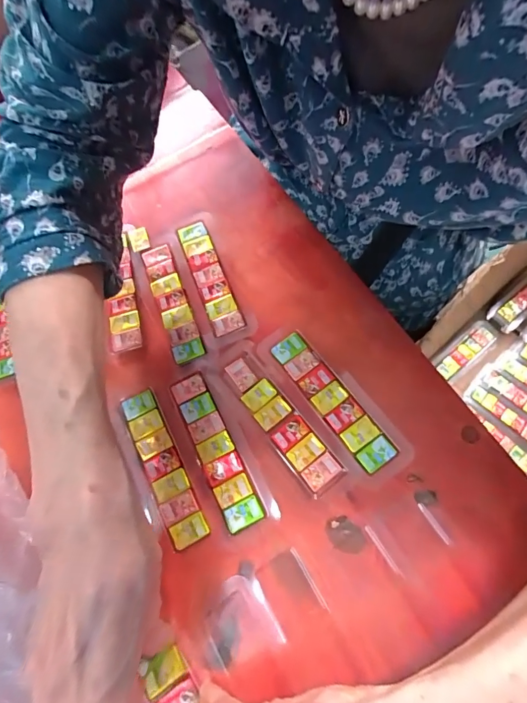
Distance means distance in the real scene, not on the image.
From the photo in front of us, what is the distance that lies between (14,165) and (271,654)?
329 millimetres

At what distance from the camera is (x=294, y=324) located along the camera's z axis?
0.318 meters

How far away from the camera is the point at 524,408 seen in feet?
1.966

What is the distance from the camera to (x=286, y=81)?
0.251 meters

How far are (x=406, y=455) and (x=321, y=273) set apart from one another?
16.8cm

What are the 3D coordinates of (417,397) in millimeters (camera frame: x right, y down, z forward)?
(118, 35, 292)

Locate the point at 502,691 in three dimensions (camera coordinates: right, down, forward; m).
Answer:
(0.102, 0.144, 0.162)

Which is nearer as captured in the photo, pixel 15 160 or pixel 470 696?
pixel 470 696

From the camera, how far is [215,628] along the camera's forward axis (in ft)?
0.815

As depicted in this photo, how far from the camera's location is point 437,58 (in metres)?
0.197

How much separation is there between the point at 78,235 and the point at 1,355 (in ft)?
0.591

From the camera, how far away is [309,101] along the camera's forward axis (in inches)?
9.44

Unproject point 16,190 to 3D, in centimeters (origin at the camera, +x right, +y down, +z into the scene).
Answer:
(-13.7, -8.9, 21.1)

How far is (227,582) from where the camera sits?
25.6 cm

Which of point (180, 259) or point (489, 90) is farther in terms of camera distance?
point (180, 259)

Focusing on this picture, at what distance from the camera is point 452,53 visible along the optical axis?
0.552 ft

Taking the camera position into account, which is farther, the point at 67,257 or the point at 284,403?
the point at 284,403

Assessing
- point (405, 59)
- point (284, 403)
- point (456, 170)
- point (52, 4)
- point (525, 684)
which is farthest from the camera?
point (284, 403)

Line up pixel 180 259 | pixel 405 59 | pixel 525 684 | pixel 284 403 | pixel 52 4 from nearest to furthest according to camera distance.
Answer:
1. pixel 525 684
2. pixel 52 4
3. pixel 405 59
4. pixel 284 403
5. pixel 180 259

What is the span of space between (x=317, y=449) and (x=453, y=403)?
0.109m

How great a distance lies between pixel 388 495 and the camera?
0.864 ft

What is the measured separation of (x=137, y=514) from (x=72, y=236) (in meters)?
0.155

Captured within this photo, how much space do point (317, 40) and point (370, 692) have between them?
0.322 metres
